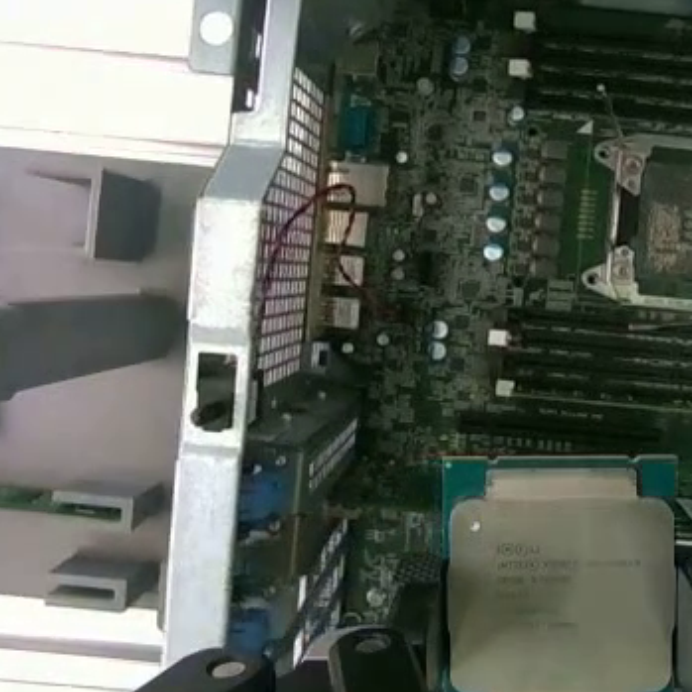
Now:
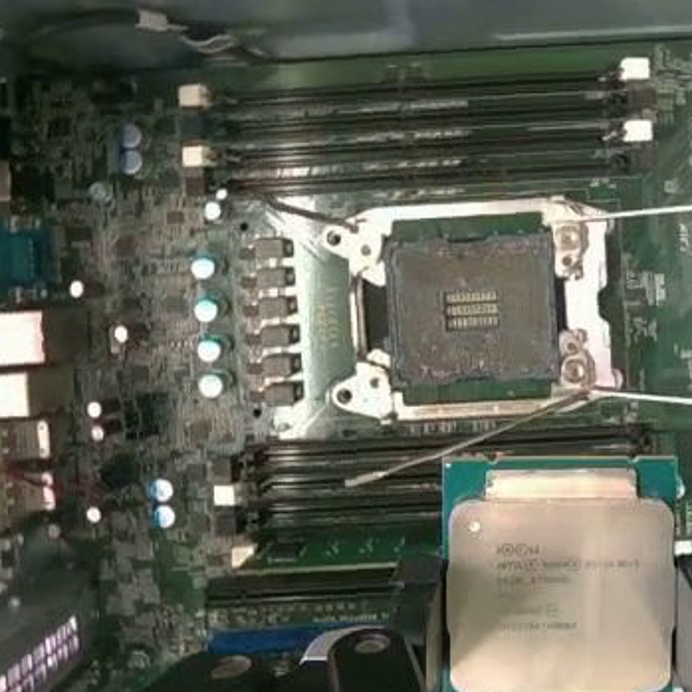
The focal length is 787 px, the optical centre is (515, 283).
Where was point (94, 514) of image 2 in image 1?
[383, 339]
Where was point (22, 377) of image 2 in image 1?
[365, 216]
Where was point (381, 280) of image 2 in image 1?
[637, 191]
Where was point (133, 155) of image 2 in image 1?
[461, 60]
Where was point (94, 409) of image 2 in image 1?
[398, 255]
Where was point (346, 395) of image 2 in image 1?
[593, 278]
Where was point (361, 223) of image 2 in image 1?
[628, 143]
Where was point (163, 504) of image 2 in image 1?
[437, 341]
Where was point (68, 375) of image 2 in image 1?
[375, 227]
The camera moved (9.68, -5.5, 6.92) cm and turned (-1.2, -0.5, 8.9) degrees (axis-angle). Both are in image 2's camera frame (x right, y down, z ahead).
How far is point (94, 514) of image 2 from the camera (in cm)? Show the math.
Same point in image 1: (383, 339)
Lens distortion: small
With the camera's turn undone = (383, 339) rotated by (1.2, 0.5, -8.9) degrees = (399, 342)
Shift in x = 399 - 94 = 305 px
Pixels from centre = 399 - 515 = -116 px
Depth = (focal length · move right - pixels from centre · move ahead) / shift = (787 · 9.68 - (-116) · 6.92) / 305 = (7618.16 - (-802.72)) / 305 = 8420.88 / 305 = 27.6 cm
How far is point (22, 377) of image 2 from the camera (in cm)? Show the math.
Same point in image 1: (365, 216)
Lens distortion: small
With the camera's turn undone = (365, 216) rotated by (1.2, 0.5, -8.9) degrees = (362, 223)
Shift in x = 362 - 22 = 340 px
Pixels from centre = 362 - 515 = -153 px
Depth = (focal length · move right - pixels from centre · move ahead) / shift = (787 · 9.68 - (-153) · 6.92) / 340 = (7618.16 - (-1058.76)) / 340 = 8676.92 / 340 = 25.5 cm
